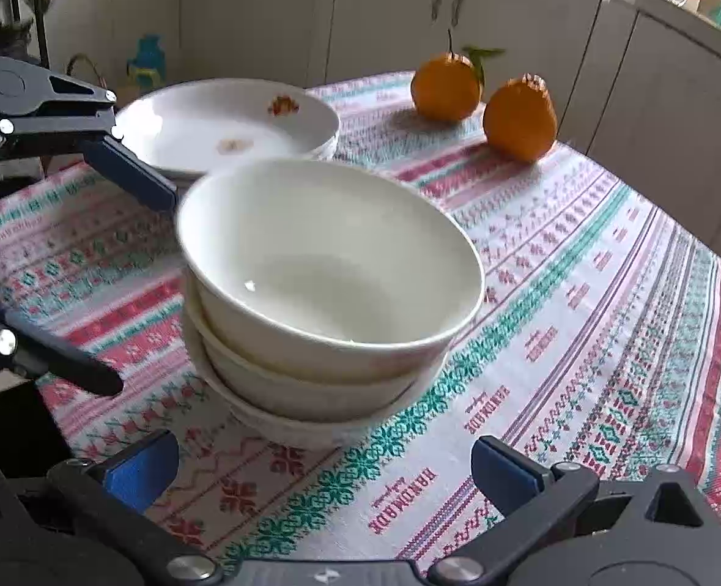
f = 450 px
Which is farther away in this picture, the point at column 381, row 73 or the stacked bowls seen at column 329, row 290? Farther: the point at column 381, row 73
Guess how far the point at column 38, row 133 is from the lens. That's 14.8 centimetres.
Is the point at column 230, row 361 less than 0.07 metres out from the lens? No
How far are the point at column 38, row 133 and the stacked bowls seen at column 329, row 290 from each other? About 14.9 centimetres, straight-line.
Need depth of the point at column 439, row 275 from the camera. That's 18.4 centimetres.
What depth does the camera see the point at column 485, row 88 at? About 105.7 centimetres.
